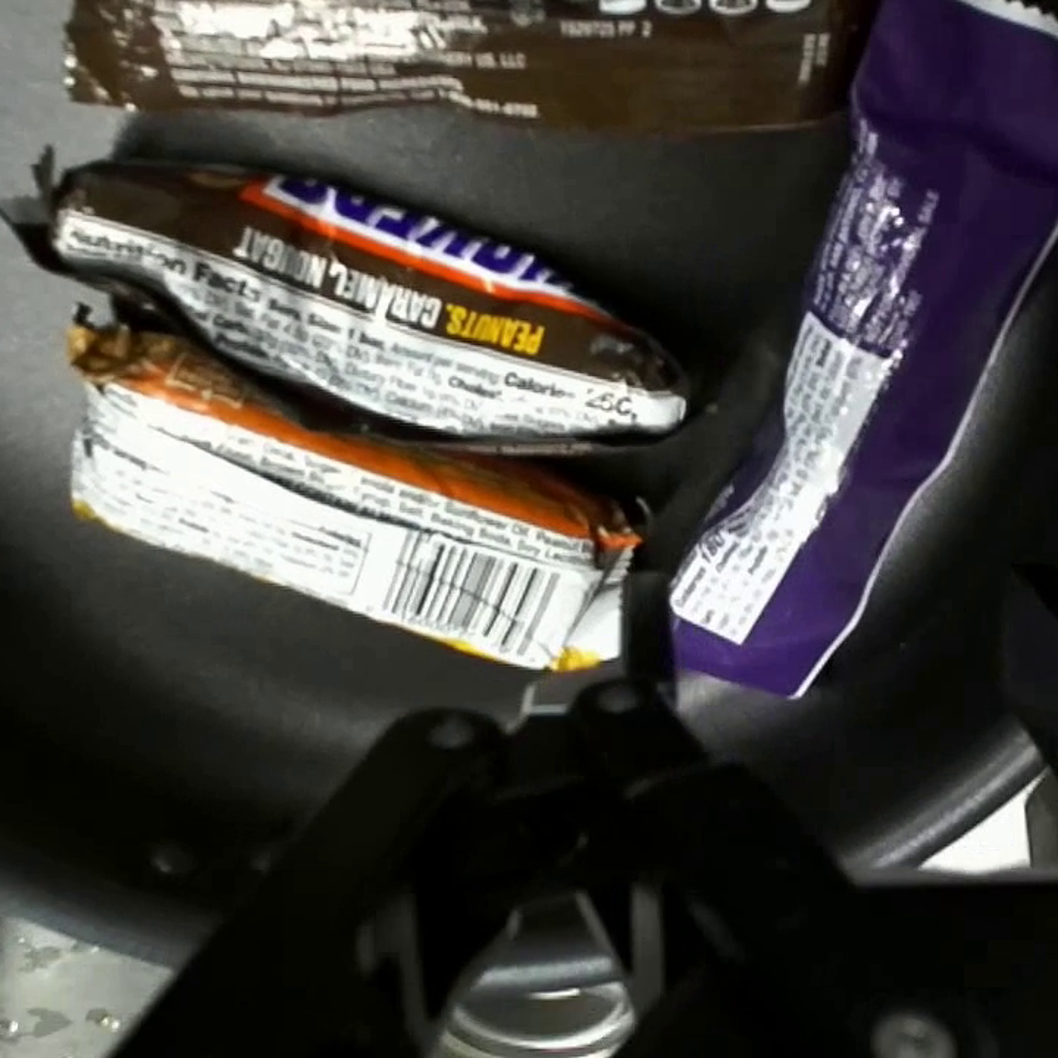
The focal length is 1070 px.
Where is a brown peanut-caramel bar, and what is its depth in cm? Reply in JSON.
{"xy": [384, 316], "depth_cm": 19.9}
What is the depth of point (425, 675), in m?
0.253
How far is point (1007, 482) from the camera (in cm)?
22.2
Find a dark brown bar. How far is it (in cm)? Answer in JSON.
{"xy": [473, 66], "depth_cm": 16.4}
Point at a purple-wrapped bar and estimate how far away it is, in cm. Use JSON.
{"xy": [942, 296], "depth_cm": 17.9}
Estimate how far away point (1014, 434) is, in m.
0.218
